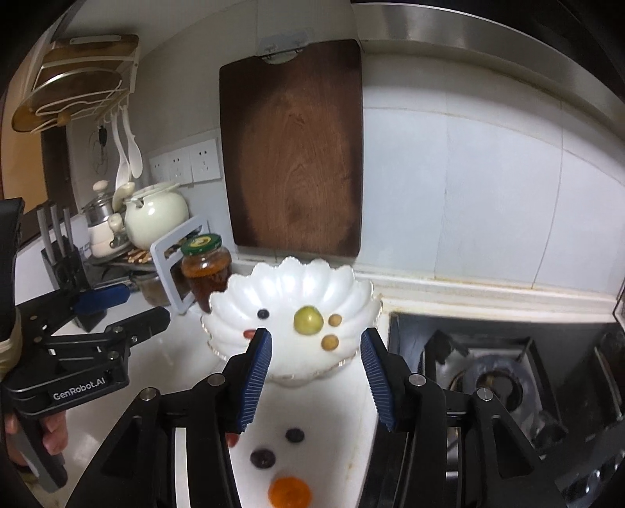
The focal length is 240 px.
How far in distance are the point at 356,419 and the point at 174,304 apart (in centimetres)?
38.9

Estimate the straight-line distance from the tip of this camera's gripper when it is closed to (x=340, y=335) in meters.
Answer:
0.267

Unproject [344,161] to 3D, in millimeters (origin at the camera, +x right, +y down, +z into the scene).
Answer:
(46, -171, 356)

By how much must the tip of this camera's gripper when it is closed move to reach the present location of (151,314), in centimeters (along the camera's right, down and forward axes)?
(-11.2, -0.6, 0.5)

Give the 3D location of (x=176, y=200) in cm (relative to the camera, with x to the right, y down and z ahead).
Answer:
(-29.9, -14.6, 44.0)

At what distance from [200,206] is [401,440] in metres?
0.598

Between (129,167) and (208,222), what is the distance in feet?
0.837

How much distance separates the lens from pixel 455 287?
42.1cm

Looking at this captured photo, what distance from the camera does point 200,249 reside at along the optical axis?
0.389 m

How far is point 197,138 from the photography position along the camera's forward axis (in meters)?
0.428

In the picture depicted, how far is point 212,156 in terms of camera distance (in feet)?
1.440

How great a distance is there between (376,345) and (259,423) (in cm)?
25.1

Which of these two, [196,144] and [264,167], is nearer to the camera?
[264,167]

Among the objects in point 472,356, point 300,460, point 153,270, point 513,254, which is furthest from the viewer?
point 153,270

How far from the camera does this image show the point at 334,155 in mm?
356

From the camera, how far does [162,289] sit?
451 millimetres

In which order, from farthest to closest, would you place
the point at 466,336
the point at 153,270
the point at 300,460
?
the point at 153,270 → the point at 466,336 → the point at 300,460

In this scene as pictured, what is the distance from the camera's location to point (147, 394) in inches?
2.39

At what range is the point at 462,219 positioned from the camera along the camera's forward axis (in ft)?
1.209

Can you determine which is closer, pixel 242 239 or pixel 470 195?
pixel 470 195

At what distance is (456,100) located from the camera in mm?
269

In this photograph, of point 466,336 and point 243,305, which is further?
point 243,305

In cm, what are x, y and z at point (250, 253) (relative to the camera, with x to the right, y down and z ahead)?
(-15.0, -3.6, 54.4)

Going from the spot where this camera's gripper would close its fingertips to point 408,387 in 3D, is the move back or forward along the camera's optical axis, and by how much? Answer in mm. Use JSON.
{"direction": "back", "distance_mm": 59}

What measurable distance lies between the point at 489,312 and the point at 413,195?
0.945 ft

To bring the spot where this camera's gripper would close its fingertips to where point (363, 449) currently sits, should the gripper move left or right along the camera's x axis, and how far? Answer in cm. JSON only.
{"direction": "right", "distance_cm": 5.5}

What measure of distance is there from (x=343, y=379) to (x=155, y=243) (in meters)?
0.389
